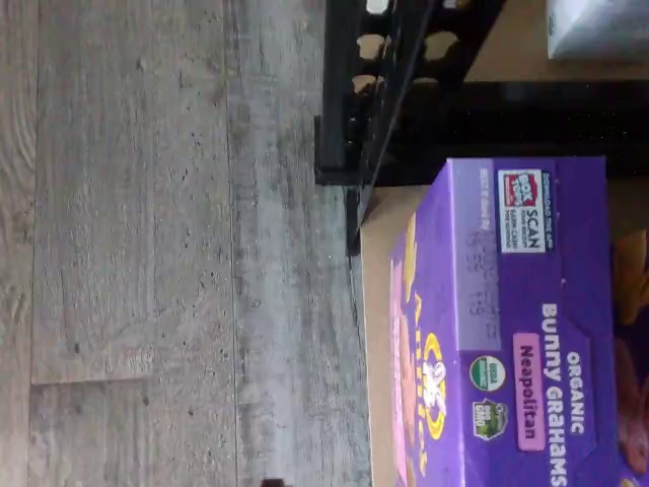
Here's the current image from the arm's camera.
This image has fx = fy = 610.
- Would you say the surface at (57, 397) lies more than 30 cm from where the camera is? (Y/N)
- Y
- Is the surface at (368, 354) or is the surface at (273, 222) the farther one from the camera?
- the surface at (273, 222)
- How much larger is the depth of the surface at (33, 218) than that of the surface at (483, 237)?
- 27.2 cm
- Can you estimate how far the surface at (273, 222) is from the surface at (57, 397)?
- 19.3 cm
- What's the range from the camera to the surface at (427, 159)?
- 34.9 cm
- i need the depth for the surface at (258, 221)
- 45.6 cm
